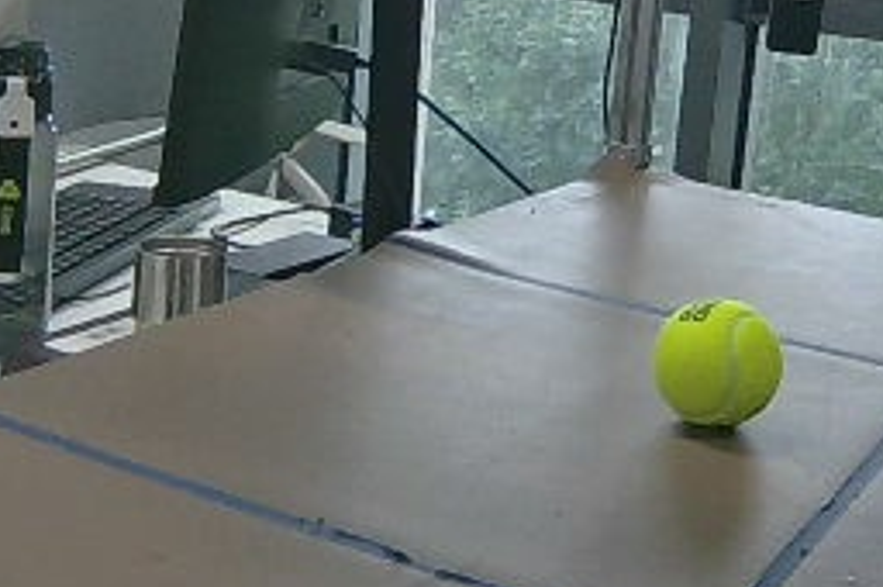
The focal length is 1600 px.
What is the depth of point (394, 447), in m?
0.770
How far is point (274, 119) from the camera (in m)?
1.244
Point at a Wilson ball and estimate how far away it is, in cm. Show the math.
Pixel: (715, 360)
Edge pixels: (653, 364), (781, 364)
Size in the image = 781 − 653 = 128 px
Real size ≈ 6.5 cm
Depth = focal length × real size / size in the image = 1600 × 6.5 / 128 = 81.2 cm
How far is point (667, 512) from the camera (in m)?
0.724
